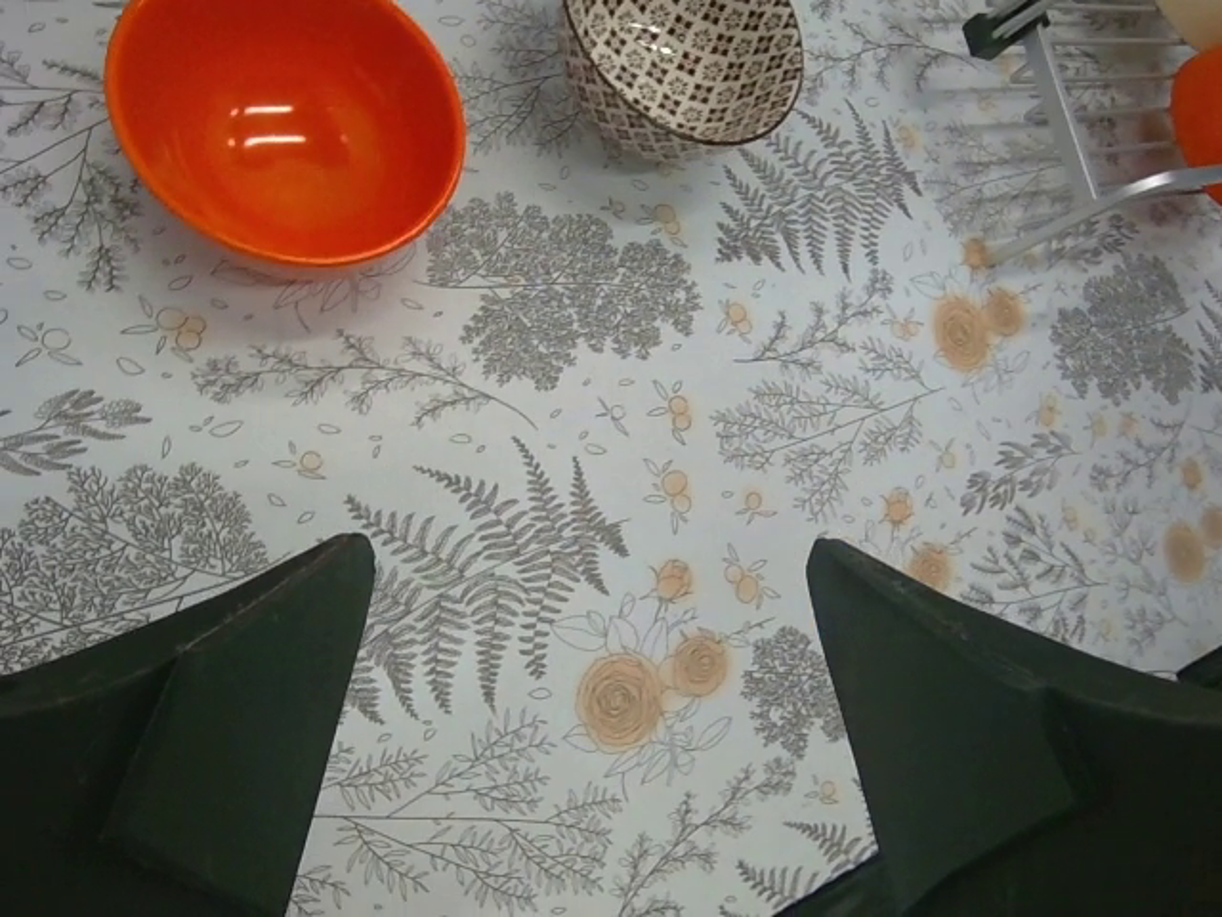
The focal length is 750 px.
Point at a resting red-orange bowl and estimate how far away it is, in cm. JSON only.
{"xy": [294, 125], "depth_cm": 28.0}
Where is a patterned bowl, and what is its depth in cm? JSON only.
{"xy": [676, 77], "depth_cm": 36.5}
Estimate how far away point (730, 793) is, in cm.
33.0
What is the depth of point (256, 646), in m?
0.10
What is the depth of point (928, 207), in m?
0.44
